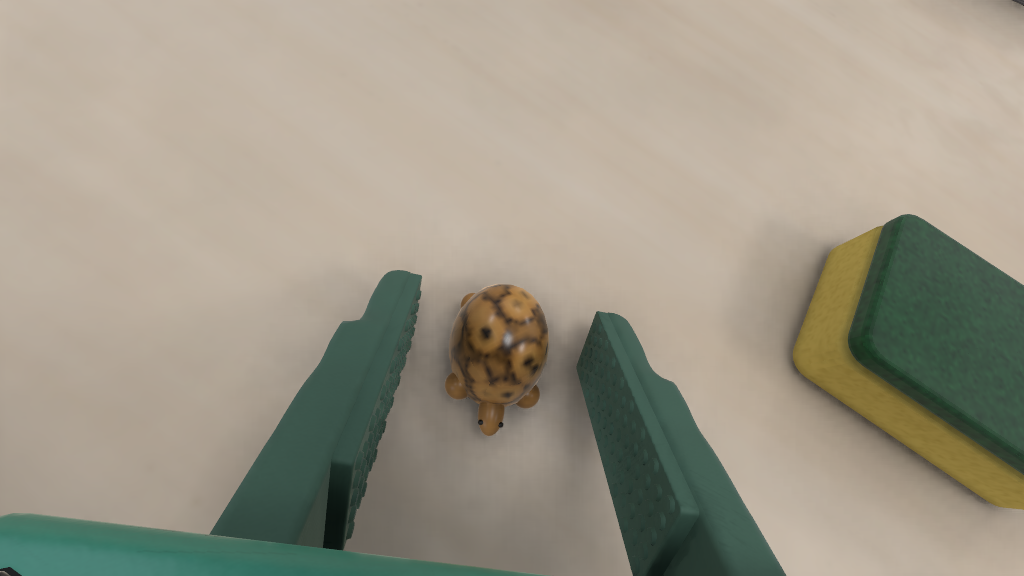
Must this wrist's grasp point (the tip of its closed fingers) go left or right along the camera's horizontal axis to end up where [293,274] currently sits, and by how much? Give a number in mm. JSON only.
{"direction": "left", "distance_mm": 67}

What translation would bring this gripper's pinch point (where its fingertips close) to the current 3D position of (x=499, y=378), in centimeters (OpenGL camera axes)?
(-0.1, -1.8, 2.3)

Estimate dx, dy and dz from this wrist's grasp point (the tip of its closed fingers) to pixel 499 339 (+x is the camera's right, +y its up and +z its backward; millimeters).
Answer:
(0, -7, 25)

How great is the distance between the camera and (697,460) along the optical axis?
0.084 m

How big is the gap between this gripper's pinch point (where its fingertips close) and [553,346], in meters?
0.022

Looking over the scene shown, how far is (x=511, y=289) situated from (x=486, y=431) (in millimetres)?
42

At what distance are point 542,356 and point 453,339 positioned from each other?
27 mm

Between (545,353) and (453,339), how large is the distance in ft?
0.091

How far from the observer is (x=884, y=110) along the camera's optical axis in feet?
0.747

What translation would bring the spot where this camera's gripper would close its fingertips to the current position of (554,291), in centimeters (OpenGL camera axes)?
(1.8, 0.6, -1.3)

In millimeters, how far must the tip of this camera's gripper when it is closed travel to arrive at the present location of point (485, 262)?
21

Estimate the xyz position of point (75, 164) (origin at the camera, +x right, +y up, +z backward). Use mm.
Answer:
(-139, 39, -142)

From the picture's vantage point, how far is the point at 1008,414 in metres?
0.139

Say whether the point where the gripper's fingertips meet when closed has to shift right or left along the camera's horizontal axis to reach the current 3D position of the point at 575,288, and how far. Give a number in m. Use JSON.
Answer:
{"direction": "right", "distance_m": 0.026}

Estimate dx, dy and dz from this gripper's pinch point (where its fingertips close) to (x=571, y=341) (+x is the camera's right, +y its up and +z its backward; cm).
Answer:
(2.3, -1.1, -0.8)

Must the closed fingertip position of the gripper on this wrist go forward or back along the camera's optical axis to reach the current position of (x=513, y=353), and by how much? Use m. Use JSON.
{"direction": "back", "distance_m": 0.025}

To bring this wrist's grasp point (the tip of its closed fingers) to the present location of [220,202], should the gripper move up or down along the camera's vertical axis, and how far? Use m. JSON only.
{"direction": "up", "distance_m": 0.035}

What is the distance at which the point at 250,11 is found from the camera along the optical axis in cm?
17.5

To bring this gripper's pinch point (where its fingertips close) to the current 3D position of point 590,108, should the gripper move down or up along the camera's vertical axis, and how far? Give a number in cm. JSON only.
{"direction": "up", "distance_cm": 8.4}

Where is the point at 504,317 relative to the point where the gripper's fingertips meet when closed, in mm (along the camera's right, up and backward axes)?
(1, -1, 22)
